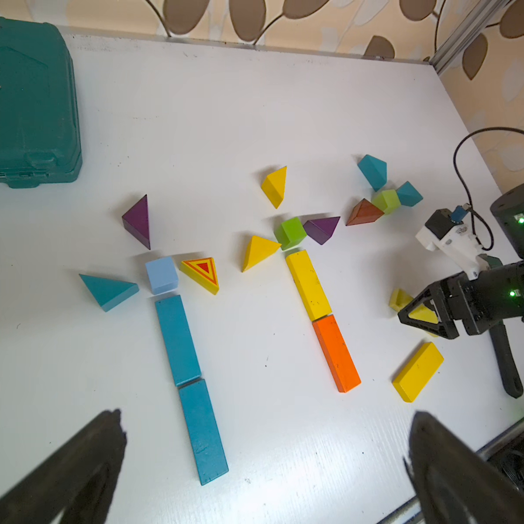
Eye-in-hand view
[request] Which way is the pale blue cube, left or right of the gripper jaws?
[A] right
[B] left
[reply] B
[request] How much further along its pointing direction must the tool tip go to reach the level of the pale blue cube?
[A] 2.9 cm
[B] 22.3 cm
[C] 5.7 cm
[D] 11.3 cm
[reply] B
